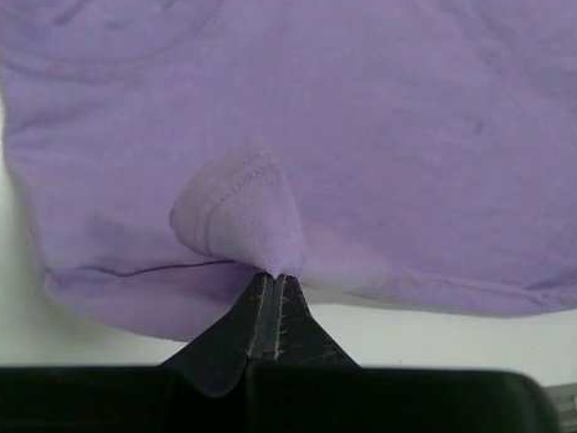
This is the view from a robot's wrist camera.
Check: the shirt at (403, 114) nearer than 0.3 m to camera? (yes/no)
No

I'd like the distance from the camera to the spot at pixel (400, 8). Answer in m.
0.363

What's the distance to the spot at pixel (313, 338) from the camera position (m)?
0.093

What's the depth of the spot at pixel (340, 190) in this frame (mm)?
345

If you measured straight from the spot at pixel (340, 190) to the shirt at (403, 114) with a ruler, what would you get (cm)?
8.1

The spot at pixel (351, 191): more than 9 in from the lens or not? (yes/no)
Yes

